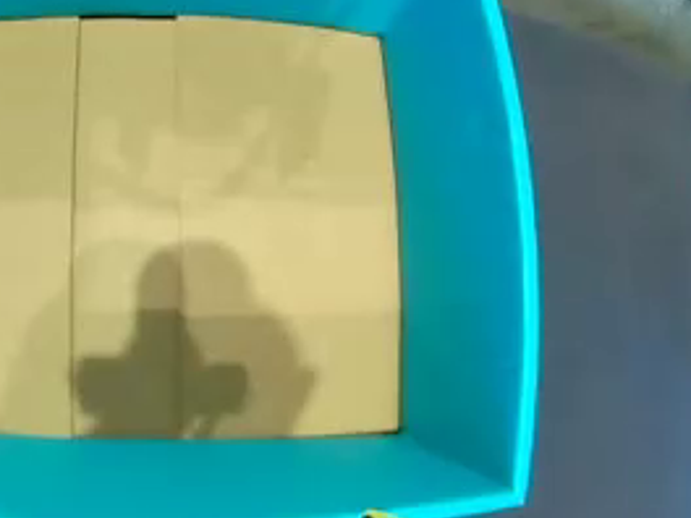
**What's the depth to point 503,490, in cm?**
Estimated at 23.7 centimetres.

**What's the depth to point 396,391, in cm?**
That's 36.5 centimetres.

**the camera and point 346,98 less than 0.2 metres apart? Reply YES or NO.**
NO

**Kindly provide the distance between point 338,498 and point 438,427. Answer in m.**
Estimated: 0.104 metres.

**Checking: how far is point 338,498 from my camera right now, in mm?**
About 230 millimetres from the camera.

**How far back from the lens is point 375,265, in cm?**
Maybe 36.7 centimetres.

